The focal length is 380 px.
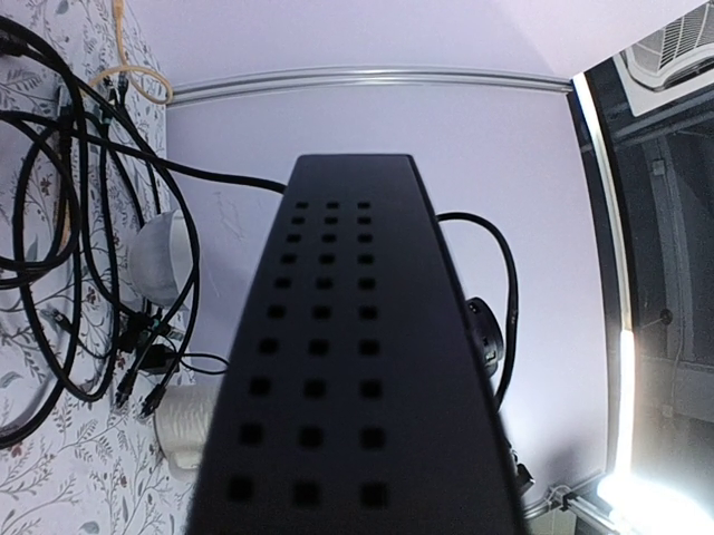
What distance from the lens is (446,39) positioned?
614mm

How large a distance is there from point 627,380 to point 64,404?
8.037ft

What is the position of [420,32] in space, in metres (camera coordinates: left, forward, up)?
(-0.119, 0.589, 0.410)

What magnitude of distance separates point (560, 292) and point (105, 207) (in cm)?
87.3

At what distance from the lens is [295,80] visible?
67.9cm

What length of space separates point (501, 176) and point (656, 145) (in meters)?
1.873

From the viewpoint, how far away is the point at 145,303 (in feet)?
1.311

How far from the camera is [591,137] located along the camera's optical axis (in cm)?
182.2

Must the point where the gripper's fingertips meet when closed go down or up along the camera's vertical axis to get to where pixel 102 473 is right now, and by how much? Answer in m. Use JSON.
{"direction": "down", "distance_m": 0.114}

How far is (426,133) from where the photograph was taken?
0.741 meters

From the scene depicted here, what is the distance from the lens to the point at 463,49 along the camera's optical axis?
0.655m

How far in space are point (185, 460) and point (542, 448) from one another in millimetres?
792

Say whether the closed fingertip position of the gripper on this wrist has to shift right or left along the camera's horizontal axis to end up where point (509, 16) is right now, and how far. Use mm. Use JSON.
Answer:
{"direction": "right", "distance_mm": 273}

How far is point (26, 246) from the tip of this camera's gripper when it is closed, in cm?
24.6

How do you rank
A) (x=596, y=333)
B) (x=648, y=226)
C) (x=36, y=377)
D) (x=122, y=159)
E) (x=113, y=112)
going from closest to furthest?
(x=36, y=377) < (x=113, y=112) < (x=122, y=159) < (x=596, y=333) < (x=648, y=226)

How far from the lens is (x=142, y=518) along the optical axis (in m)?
0.257

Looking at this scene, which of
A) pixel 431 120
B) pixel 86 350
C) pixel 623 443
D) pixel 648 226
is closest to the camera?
pixel 86 350

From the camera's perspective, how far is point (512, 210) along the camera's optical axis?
0.773 m

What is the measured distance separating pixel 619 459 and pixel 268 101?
259.6 cm

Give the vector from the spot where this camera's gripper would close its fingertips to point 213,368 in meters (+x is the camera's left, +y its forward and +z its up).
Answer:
(0.243, 0.520, -0.132)

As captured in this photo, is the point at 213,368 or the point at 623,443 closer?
the point at 213,368

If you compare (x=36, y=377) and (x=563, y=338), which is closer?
(x=36, y=377)

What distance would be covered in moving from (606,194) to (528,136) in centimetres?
145.2

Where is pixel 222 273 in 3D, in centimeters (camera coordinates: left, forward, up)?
(23.3, 65.0, -2.0)

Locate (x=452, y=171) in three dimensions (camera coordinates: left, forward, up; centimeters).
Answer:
(-20.3, 74.8, 18.7)

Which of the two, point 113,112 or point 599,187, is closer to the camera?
point 113,112

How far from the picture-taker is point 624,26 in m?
0.516
